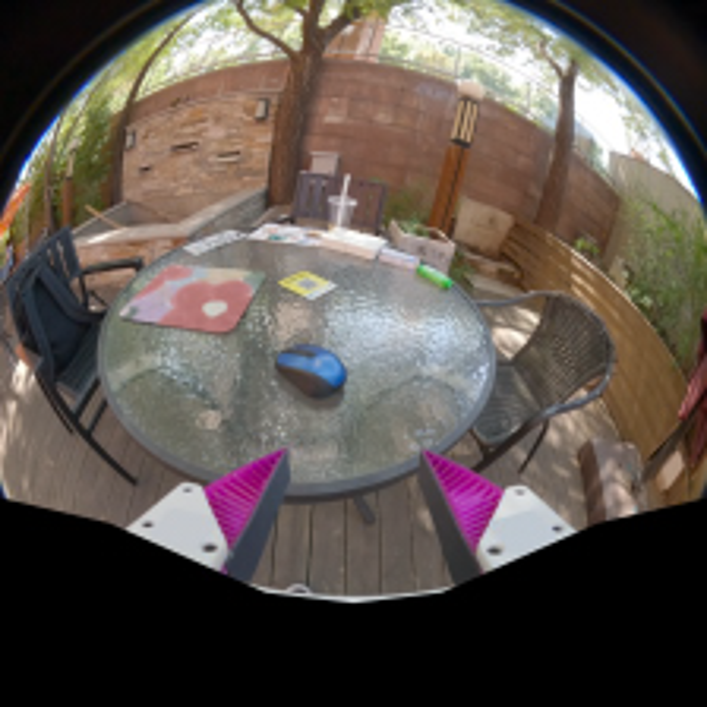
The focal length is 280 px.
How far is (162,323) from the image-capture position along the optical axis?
1.206 feet

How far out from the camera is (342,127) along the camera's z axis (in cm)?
251.8

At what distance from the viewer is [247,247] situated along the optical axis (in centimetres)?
62.9

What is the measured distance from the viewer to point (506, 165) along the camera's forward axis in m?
2.655

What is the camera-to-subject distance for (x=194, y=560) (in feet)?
0.179

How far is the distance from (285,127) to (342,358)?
3.253 m

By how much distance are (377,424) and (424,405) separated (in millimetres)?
74

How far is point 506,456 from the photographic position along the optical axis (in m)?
1.127

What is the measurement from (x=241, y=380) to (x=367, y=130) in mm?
3547

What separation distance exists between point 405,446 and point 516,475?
1142 mm

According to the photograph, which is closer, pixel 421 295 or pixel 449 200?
pixel 421 295

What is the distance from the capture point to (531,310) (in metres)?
2.544

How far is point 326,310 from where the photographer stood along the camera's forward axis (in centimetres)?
46.6

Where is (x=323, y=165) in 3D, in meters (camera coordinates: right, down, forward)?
(-0.362, -2.225, 2.728)

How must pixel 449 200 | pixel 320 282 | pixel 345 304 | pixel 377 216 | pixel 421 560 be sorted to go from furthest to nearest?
1. pixel 449 200
2. pixel 377 216
3. pixel 421 560
4. pixel 320 282
5. pixel 345 304

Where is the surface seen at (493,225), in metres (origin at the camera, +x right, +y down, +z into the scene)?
(1.896, -1.718, 3.105)

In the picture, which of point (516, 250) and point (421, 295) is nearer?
point (421, 295)

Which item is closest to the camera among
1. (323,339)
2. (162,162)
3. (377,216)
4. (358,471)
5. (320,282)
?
(358,471)

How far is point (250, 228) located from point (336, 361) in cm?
63.2

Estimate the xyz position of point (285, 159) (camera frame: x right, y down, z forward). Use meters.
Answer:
(-0.787, -2.227, 2.535)

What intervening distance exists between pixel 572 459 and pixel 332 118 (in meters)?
4.026

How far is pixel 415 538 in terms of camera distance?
0.804 meters

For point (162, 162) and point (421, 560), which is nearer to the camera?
point (421, 560)
